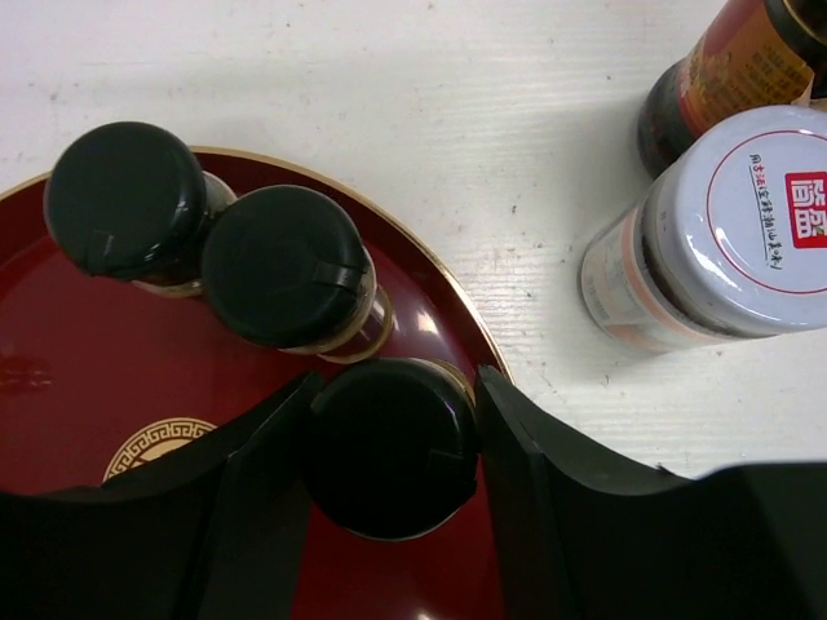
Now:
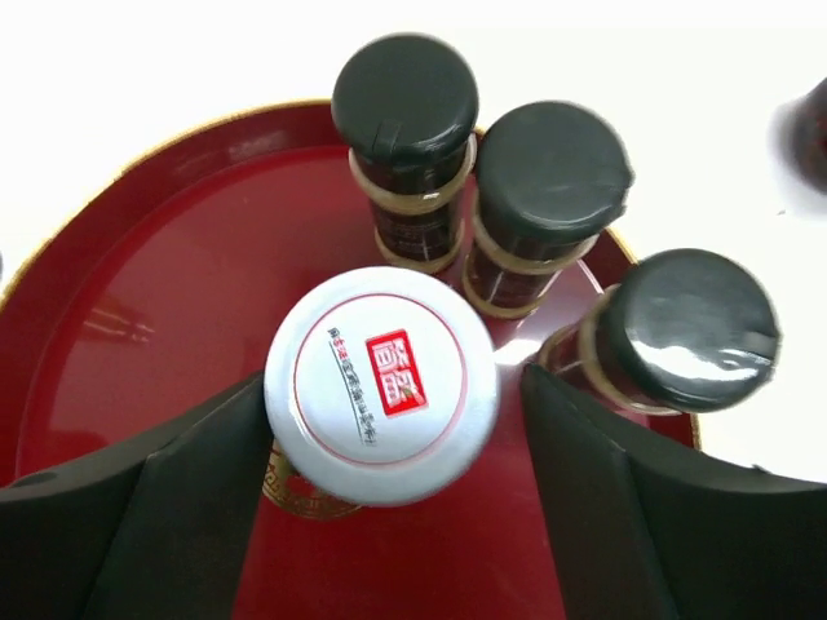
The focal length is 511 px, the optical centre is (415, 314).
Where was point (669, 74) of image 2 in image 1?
[508, 76]
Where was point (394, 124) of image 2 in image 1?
[105, 236]
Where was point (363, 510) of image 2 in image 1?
hidden
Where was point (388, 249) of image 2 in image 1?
hidden
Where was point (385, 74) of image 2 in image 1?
[93, 178]
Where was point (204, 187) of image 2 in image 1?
[33, 255]
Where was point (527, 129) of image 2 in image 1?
[244, 226]
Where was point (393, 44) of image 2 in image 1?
[100, 142]
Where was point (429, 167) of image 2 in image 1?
[158, 272]
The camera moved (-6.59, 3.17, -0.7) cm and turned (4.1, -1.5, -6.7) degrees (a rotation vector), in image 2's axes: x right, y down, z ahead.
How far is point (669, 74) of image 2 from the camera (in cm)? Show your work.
In image 1: (508, 76)
Lens distortion: small
With the camera's turn undone = (508, 76) rotated by (-4.1, 1.5, 6.7) degrees = (543, 131)
Parallax in x = 543 − 669 = -126 px
Pixels from centre = 543 − 415 = 128 px
Depth = (focal length × move right − pixels from centre × move ahead) ÷ parallax = (511 × (-6.59) − 128 × (-0.7)) ÷ (-126) = (-3367.49 − (-89.6)) ÷ (-126) = -3277.89 ÷ (-126) = 26.0 cm
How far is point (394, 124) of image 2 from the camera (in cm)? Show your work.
In image 1: (105, 236)
Lens distortion: small
With the camera's turn undone = (105, 236) rotated by (-4.1, 1.5, 6.7) degrees = (135, 240)
Parallax in x = 135 − 394 = -259 px
Pixels from centre = 135 − 415 = -280 px
Depth = (focal length × move right − pixels from centre × move ahead) ÷ parallax = (511 × (-6.59) − (-280) × (-0.7)) ÷ (-259) = (-3367.49 − 196) ÷ (-259) = -3563.49 ÷ (-259) = 13.8 cm
